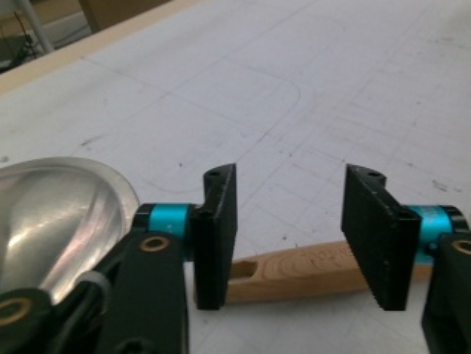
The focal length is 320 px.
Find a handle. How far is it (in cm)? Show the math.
Location: (309, 271)
Edges: (291, 249), (297, 297)
Span in the image = sqrt((297 - 291)^2 + (297 - 249)^2) = 48 px
Actual span: about 2.1 cm
Distance from the camera = focal length * actual span / span in the image = 320 * 2.1 / 48 = 14.0 cm
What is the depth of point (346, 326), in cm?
13.8
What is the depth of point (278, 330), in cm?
13.8
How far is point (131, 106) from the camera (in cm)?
26.4
